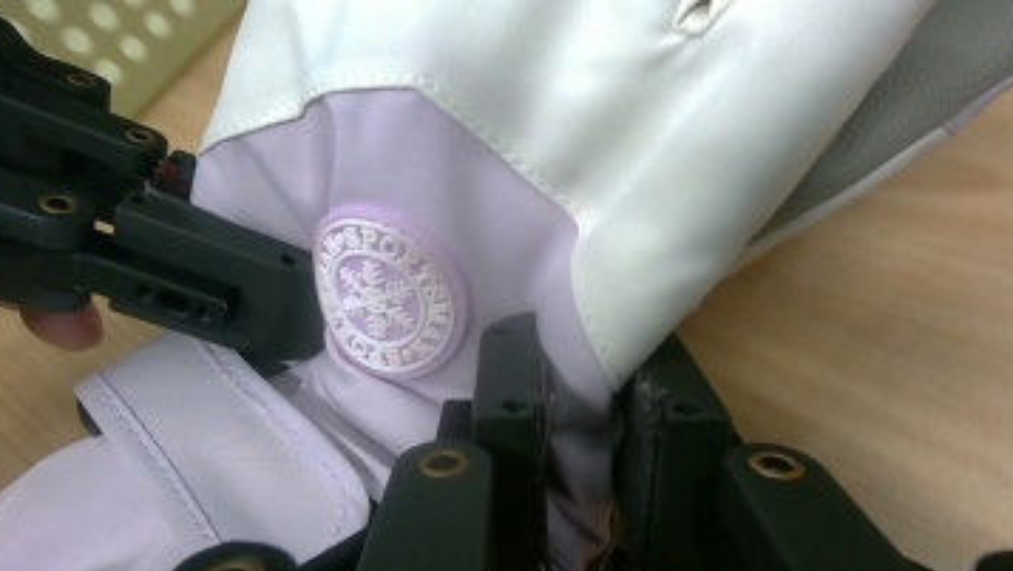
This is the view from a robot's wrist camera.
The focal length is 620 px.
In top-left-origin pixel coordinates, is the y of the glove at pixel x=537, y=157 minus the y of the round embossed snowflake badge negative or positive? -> negative
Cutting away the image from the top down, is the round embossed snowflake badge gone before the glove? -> no
